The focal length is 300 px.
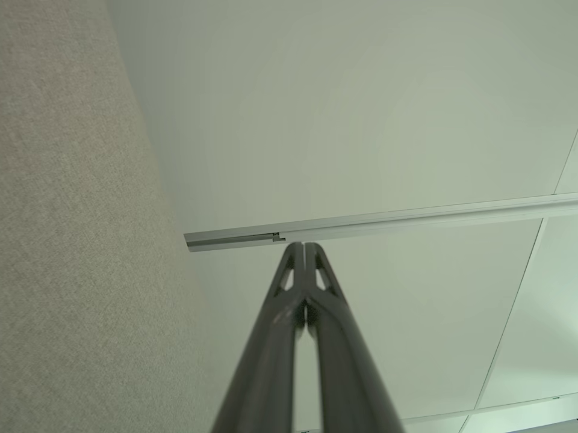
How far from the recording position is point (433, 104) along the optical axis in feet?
2.089

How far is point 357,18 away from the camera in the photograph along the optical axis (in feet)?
1.835

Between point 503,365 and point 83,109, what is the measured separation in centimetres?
153.7

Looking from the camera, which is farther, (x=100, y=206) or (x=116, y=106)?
(x=116, y=106)

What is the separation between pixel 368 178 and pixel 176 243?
1.588ft

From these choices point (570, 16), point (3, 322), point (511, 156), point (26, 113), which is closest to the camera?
point (3, 322)

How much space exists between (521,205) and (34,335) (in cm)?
100.2

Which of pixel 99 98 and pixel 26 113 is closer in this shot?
pixel 26 113

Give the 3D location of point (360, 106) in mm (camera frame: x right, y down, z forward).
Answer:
(155, -238, 637)

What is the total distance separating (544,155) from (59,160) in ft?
3.130

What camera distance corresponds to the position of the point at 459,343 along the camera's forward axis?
3.386 feet

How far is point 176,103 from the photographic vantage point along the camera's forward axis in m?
0.622

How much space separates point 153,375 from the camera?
288 millimetres

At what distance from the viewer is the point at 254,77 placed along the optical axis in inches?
23.82

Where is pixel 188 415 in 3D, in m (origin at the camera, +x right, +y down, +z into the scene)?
(-0.121, 0.241, 0.351)

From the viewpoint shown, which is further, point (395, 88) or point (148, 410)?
point (395, 88)

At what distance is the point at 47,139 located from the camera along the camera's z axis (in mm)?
206

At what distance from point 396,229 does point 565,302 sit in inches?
30.17

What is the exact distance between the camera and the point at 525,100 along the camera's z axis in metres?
0.633

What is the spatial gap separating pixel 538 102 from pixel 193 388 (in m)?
0.894

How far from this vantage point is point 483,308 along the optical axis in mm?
958

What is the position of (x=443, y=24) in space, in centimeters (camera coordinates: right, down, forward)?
(30.3, -37.9, 56.1)

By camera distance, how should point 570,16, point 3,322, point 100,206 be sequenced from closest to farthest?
1. point 3,322
2. point 100,206
3. point 570,16
